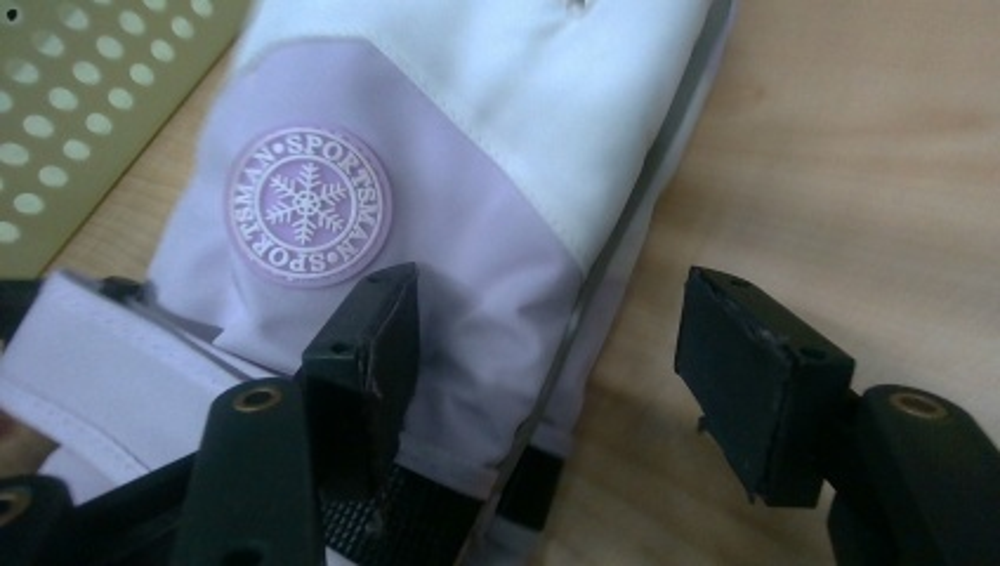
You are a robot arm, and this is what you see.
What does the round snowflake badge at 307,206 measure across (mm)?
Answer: The round snowflake badge at 307,206: about 29 mm.
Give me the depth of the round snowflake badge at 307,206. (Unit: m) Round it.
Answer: Depth: 0.10 m.
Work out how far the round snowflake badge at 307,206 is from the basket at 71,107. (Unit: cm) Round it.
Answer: Looks like 21 cm.
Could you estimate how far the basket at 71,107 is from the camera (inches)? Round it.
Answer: Roughly 9 in.
